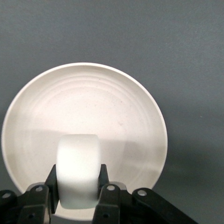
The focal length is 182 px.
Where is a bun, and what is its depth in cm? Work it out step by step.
Position in the image: (78, 170)
Edges: (78, 134), (78, 209)
Apparent span = 209 - 134 = 75 px
True span ≈ 6.2 cm
Distance = focal length · true span / apparent span = 182 · 6.2 / 75 = 15.0 cm
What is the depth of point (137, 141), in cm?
22.6
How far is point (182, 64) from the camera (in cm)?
21.8
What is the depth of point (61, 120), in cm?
22.9
